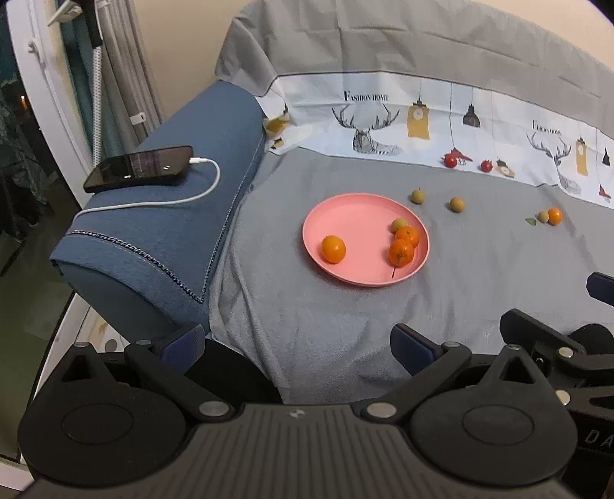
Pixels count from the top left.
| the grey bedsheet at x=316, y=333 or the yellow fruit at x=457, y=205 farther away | the yellow fruit |
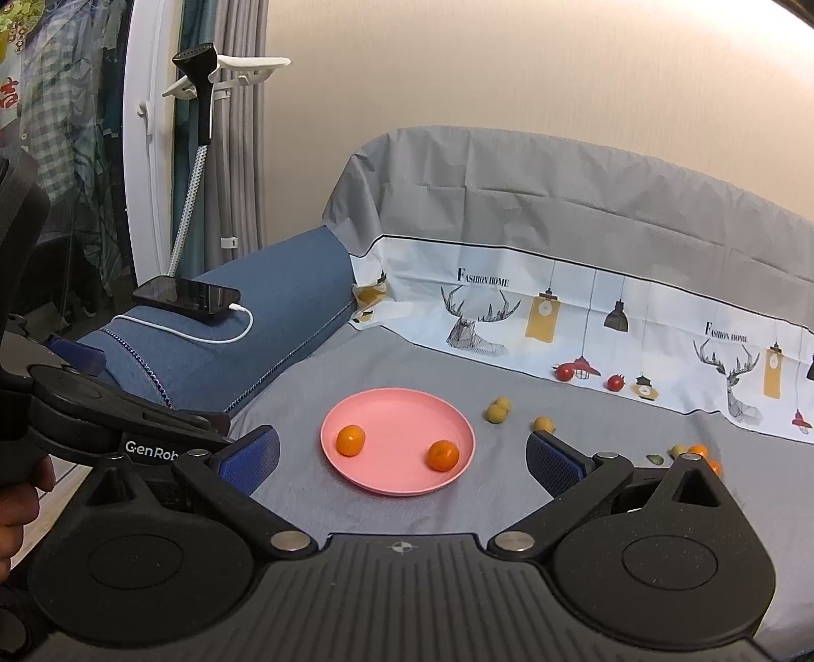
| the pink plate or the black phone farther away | the pink plate |
